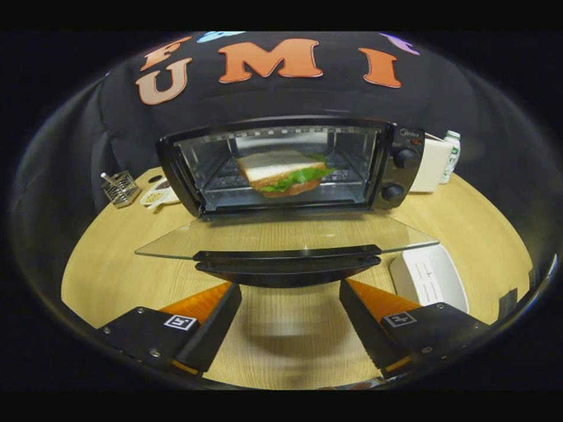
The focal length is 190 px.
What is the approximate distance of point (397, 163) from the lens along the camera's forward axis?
224 millimetres

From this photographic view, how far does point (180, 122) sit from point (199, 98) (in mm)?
155

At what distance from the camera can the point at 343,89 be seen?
1.920 feet

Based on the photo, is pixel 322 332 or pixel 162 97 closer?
pixel 322 332

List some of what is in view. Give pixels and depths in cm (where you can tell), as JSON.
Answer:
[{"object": "white dish", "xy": [428, 275]}, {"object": "wooden counter", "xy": [472, 234]}, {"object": "toaster oven door", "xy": [284, 237], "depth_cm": 28.7}, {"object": "handle", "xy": [287, 264]}, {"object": "sandwich", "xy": [284, 172], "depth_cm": 26.7}]

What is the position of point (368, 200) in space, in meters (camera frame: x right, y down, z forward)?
(0.143, -0.022, 0.294)

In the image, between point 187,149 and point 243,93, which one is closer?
point 187,149

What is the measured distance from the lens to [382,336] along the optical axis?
0.064m

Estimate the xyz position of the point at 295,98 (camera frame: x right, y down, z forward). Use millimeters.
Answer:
(50, -510, 630)

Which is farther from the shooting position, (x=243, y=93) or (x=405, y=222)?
(x=243, y=93)

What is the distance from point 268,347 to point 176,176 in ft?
0.910

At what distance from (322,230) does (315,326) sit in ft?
0.544

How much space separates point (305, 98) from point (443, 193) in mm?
620

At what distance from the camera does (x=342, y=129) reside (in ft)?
0.718

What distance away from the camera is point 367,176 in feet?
0.885

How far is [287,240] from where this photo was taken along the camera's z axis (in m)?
0.282

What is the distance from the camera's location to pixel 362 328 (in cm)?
9.0

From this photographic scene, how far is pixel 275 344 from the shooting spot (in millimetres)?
156
